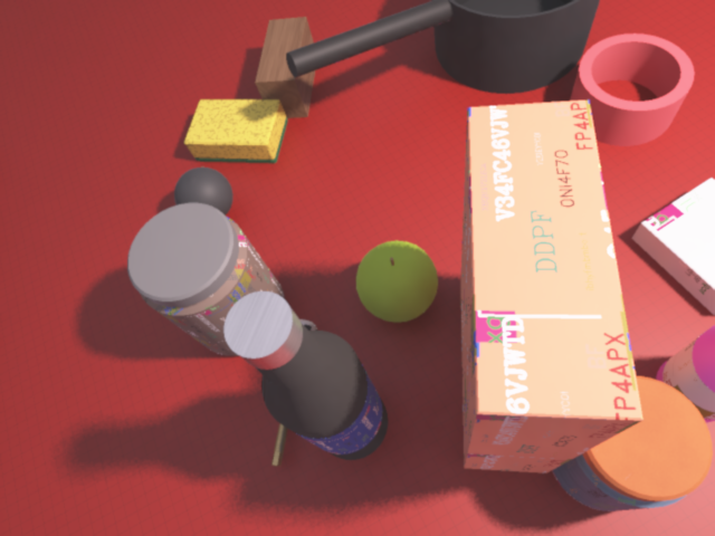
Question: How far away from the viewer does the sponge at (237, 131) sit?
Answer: 54.0 centimetres

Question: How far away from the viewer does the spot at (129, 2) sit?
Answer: 73.2 centimetres

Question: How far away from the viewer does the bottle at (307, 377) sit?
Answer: 25.0 centimetres

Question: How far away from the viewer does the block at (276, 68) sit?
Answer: 54.0 centimetres

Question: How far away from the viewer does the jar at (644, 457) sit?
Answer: 28.1 centimetres

